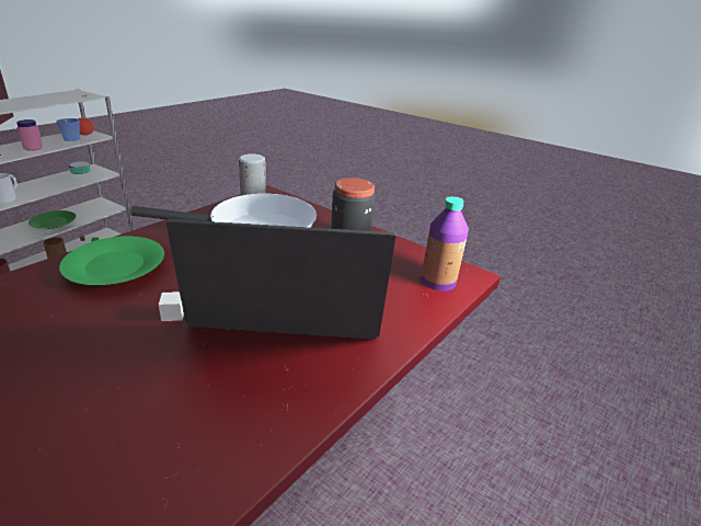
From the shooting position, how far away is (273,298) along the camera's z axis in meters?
0.695

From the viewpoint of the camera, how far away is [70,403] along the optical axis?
57.8 cm

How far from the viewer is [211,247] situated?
2.091 feet

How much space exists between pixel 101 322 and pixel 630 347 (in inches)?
83.07

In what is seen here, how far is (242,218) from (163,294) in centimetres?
38.3

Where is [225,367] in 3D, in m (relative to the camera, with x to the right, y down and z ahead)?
(-0.188, 0.155, 0.662)

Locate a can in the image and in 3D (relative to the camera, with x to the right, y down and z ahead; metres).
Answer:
[252,174], at (-0.248, -0.219, 1.117)

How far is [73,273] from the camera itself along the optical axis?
817 mm

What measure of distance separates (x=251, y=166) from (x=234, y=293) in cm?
50.9

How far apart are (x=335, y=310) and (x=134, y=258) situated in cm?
46.5

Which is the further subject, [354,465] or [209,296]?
[354,465]

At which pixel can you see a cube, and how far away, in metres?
(171, 307), 0.730 metres

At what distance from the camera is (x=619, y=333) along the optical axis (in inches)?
84.78

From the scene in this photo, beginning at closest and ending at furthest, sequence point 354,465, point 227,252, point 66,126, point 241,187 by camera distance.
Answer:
point 227,252, point 241,187, point 354,465, point 66,126

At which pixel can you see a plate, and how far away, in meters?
(112, 260), 0.882 meters

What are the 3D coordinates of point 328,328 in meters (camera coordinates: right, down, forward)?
(-0.039, 0.105, 0.733)

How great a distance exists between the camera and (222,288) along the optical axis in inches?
26.92

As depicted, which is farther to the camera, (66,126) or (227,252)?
(66,126)

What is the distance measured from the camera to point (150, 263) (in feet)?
2.853

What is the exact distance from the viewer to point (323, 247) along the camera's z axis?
0.638 meters

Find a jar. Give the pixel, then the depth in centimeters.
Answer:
(353, 205), 93.2 centimeters
